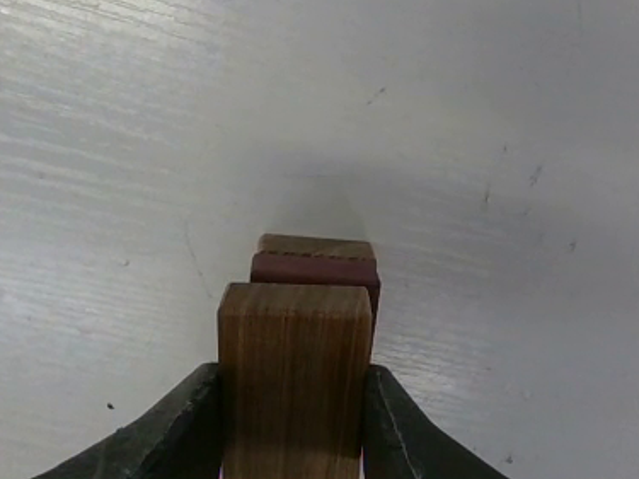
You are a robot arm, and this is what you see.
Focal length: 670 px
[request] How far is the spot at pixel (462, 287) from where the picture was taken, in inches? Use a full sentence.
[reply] The distance between the lens and the spot at pixel (462, 287) is 7.2 inches.
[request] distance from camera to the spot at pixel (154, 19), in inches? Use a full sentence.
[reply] The spot at pixel (154, 19) has a depth from the camera of 6.3 inches.
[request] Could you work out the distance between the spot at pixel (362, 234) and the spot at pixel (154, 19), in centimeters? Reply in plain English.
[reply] Straight-line distance, the spot at pixel (362, 234) to the spot at pixel (154, 19): 7.3 centimeters.
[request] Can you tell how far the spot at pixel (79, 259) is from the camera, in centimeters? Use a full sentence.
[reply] The distance from the camera to the spot at pixel (79, 259) is 17.7 centimeters.
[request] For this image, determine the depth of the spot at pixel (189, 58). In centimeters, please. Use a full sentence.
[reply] The distance from the camera to the spot at pixel (189, 58) is 16.3 centimeters.
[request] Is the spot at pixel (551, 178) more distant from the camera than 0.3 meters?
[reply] nope
